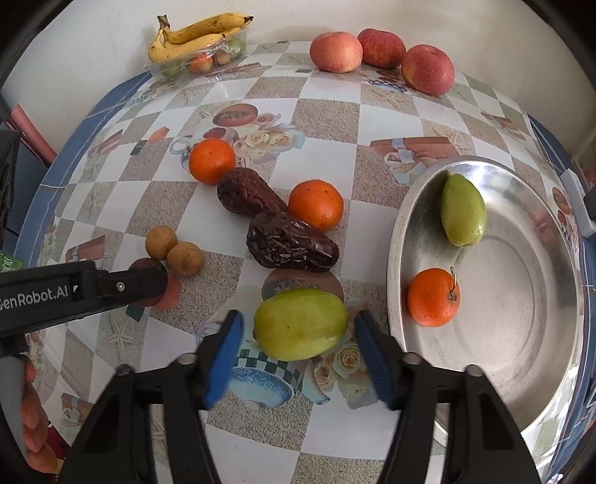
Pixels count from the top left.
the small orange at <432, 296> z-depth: 11cm
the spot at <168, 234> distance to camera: 15cm
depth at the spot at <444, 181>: 14cm
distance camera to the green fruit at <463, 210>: 12cm
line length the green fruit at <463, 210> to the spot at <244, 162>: 18cm
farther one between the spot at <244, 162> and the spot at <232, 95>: the spot at <232, 95>
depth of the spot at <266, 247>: 12cm
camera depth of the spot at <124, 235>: 17cm
